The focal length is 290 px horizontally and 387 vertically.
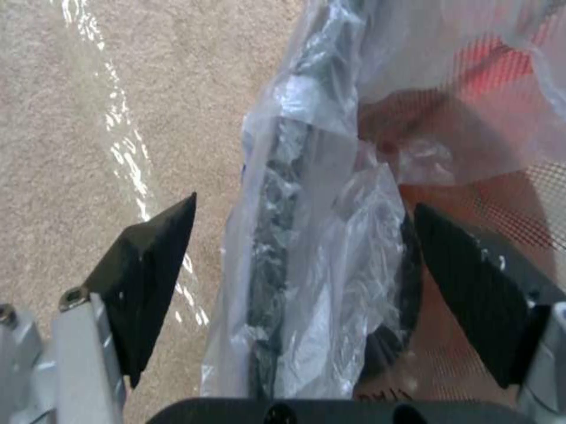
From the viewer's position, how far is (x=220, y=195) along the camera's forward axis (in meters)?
0.316

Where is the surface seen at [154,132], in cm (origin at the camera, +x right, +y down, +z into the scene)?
(-13.8, -6.3, 30.8)

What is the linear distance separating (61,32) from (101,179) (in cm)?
12.5

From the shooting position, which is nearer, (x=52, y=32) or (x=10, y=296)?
(x=10, y=296)

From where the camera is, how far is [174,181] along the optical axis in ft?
1.012

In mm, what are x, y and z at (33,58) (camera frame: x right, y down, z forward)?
(-256, -117, 292)

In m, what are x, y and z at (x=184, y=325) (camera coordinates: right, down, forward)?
(-0.102, 0.089, 0.297)

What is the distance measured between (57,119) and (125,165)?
7.5 centimetres

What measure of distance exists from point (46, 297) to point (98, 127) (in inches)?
5.32

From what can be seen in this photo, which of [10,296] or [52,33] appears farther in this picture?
[52,33]

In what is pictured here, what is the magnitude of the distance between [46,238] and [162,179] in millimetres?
116

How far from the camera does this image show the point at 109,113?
0.989ft

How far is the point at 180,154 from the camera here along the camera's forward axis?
31.1cm

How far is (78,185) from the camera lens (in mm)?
290

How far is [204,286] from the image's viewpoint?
0.997ft

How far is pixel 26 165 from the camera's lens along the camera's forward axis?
282 mm

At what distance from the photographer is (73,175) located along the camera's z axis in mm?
290

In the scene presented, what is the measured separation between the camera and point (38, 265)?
0.276 metres

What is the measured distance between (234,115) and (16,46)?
224 millimetres

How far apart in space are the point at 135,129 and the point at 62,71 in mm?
85
